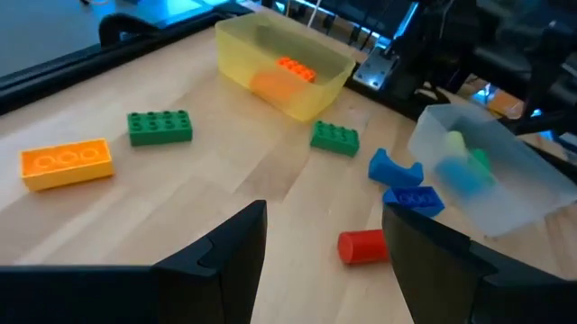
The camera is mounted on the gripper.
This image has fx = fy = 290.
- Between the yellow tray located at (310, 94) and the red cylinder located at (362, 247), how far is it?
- The estimated distance from the yellow tray located at (310, 94) to the red cylinder located at (362, 247) is 20.4cm.
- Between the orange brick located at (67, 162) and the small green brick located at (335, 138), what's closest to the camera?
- For the orange brick located at (67, 162) versus the small green brick located at (335, 138), closer to the camera is the orange brick.
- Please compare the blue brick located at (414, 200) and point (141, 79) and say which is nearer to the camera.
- In the depth comparison of the blue brick located at (414, 200) and point (141, 79), the closer one is the blue brick located at (414, 200).
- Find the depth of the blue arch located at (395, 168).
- The blue arch located at (395, 168) appears at a camera distance of 35.3cm.
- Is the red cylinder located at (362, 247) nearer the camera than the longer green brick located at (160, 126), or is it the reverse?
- Between the red cylinder located at (362, 247) and the longer green brick located at (160, 126), the one more in the foreground is the red cylinder.
